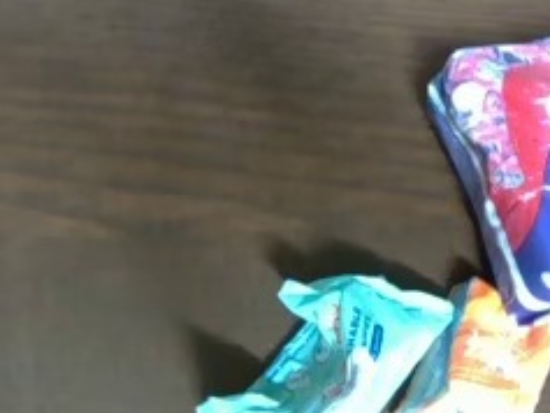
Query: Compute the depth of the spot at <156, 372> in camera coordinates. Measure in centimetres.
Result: 33.2
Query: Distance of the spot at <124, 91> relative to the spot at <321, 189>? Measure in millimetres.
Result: 104
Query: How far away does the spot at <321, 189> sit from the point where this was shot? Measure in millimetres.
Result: 364
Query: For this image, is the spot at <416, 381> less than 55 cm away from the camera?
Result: Yes
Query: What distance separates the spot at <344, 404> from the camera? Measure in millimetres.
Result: 292
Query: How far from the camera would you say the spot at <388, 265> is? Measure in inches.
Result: 14.0
